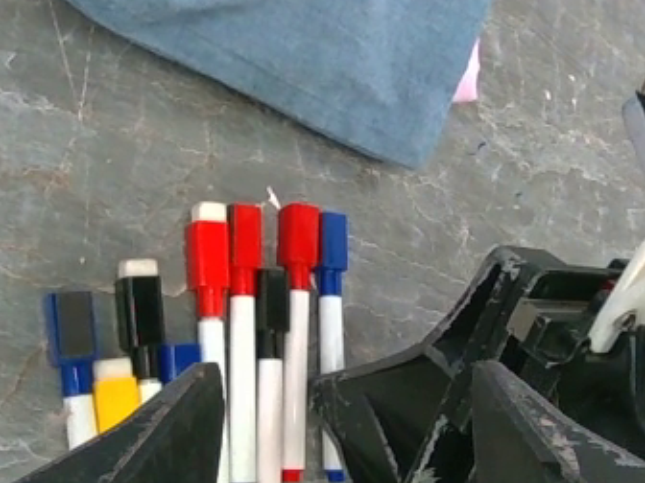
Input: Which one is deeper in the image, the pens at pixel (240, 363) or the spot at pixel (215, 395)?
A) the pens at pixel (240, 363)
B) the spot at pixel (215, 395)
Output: A
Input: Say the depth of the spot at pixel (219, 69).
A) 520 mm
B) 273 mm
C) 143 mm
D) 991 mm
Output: B
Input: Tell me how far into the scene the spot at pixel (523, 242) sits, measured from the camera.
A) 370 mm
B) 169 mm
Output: A
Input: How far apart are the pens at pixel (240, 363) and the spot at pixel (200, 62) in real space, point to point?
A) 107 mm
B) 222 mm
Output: A
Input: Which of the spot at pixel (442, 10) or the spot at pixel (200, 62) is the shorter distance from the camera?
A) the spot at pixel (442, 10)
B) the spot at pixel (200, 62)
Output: B
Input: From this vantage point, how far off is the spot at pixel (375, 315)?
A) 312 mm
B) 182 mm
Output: A
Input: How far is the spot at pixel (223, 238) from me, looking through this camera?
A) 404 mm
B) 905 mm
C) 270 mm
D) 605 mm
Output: C
